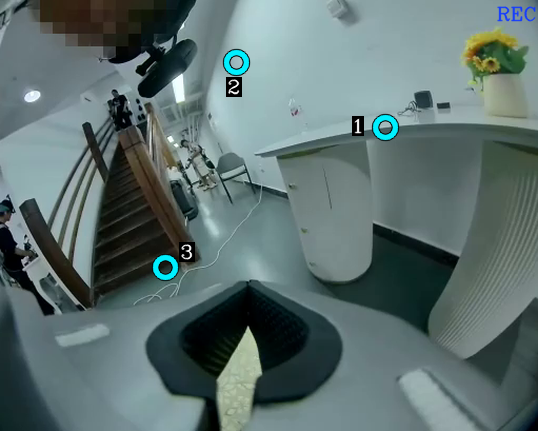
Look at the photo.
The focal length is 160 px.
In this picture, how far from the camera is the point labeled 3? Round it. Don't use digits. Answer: One hundred forty-two centimetres.
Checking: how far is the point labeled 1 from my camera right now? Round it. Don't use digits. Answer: Twenty-six centimetres.
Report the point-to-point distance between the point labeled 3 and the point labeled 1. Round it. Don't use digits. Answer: One hundred eighty-eight centimetres.
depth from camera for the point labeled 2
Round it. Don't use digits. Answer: One hundred thirty-three centimetres.
